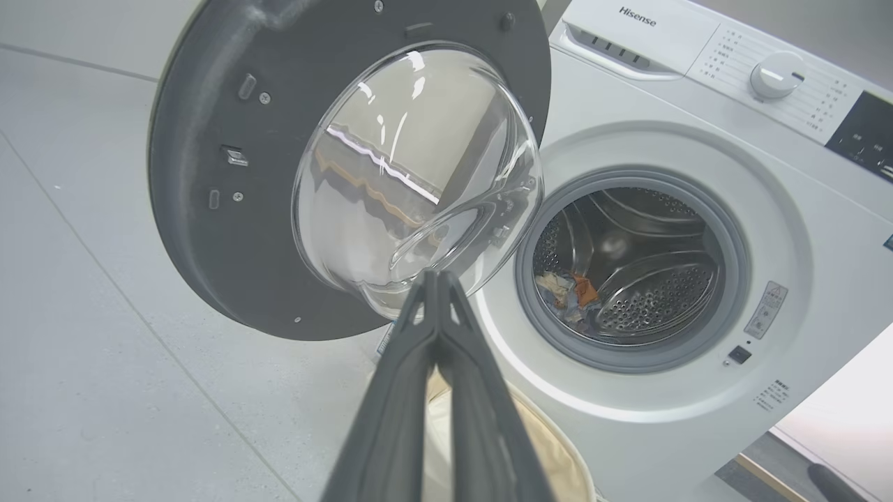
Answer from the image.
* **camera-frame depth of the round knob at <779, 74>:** 428 millimeters
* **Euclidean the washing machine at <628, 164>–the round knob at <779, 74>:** 215 millimeters
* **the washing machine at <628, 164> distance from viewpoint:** 524 millimeters
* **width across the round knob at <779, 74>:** 72 millimeters
